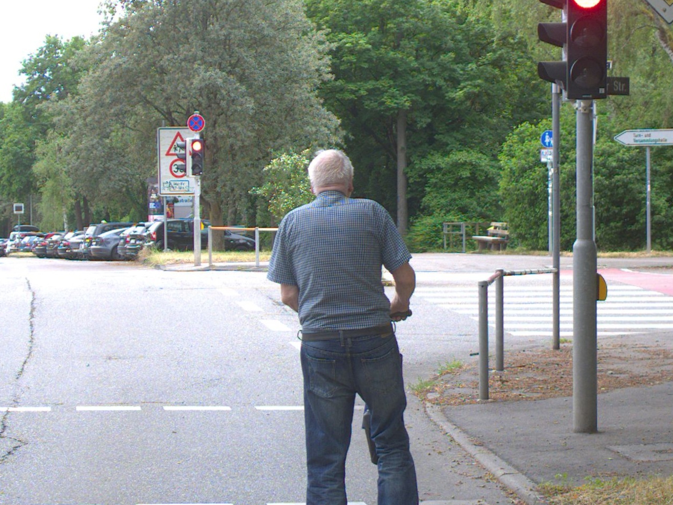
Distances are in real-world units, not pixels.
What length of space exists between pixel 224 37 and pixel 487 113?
13202 mm

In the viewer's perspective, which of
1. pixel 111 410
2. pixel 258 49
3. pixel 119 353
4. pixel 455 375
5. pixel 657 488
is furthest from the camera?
pixel 258 49

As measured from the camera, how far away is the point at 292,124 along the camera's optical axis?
54.9 metres

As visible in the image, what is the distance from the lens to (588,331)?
23.0 metres

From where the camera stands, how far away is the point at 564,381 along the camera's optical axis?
54.0ft

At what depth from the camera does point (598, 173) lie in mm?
44600

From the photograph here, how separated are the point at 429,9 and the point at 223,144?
35.7 ft

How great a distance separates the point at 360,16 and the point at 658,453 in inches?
2010

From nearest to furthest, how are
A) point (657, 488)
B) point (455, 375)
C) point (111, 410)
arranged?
point (657, 488) < point (111, 410) < point (455, 375)

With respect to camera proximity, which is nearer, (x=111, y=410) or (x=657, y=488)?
(x=657, y=488)

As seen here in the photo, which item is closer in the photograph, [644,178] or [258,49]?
[644,178]

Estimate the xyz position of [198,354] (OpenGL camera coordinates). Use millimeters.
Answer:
(-1464, -1075, -19227)

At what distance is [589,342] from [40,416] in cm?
903

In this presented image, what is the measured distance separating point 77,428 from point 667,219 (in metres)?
32.0

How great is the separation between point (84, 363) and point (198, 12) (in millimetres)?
35017

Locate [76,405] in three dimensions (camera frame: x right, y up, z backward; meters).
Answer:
(-2.09, -1.22, -14.58)

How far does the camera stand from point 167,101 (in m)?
55.1

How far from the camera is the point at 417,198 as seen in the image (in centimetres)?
6273

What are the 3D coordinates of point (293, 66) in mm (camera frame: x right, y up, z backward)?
(-1214, 5235, -51792)

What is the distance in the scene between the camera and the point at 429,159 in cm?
6182

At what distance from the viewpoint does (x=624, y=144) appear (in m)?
44.3

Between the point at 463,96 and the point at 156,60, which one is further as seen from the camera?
the point at 463,96

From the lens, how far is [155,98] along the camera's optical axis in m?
52.8
